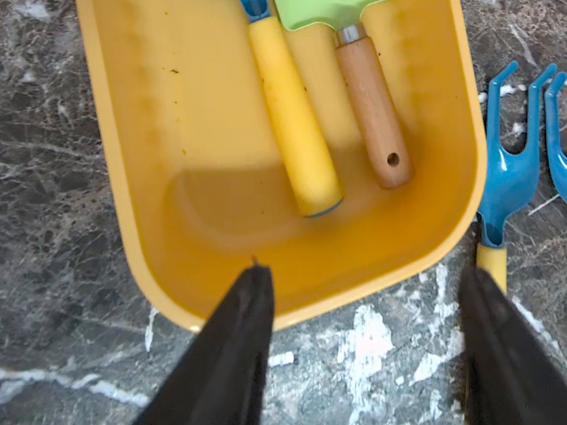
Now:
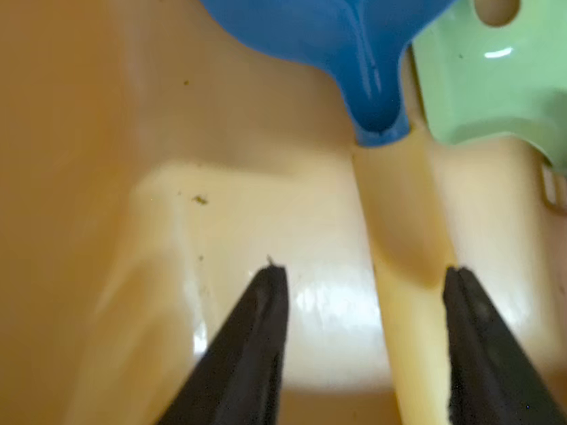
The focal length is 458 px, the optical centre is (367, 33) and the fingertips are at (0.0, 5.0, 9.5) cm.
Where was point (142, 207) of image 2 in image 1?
[147, 71]
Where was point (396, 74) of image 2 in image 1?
out of view
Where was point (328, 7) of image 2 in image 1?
out of view
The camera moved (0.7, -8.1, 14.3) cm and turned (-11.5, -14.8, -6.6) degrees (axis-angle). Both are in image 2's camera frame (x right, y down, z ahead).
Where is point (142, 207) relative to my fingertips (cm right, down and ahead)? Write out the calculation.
Match in image 1: (147, 71)
Lens distortion: small
With the camera's turn undone = (147, 71) rotated by (11.5, 14.8, 6.6) degrees = (281, -38)
Disparity in y = -38 − 207 = -245 px
Pixels from centre = -38 − 33 = -71 px
Depth = (focal length × move down − pixels from centre × move ahead) ÷ disparity = (458 × (-8.1) − (-71) × 14.3) ÷ (-245) = (-3709.8 − (-1015.3)) ÷ (-245) = -2694.5 ÷ (-245) = 11.0 cm
Right of the camera ≈ -5.4 cm
Down from the camera ≈ 3.9 cm
Offset = (right, down, depth) − fingertips = (-5.4, 3.9, 11.0) − (0.0, 5.0, 9.5) = (-5.4, -1.1, 1.5) cm
If I closed now, would that point be between the fingertips? no
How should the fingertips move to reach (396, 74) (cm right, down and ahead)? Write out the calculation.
Match in image 1: out of view, so can't triangulate
Depth by eye ≈ 10.1 cm
Right of the camera = (x − centre x) × depth ÷ focal length = (396 − 367) × 10.1 ÷ 458 = 0.6 cm
Down from the camera = (y − centre y) × depth ÷ focal length = (74 − 33) × 10.1 ÷ 458 = 0.9 cm
Offset = (right, down, depth) − fingertips = (0.6, 0.9, 10.1) − (0.0, 5.0, 9.5) = (0.6, -4.1, 0.6) cm
If I closed now, would that point be between the fingertips? no
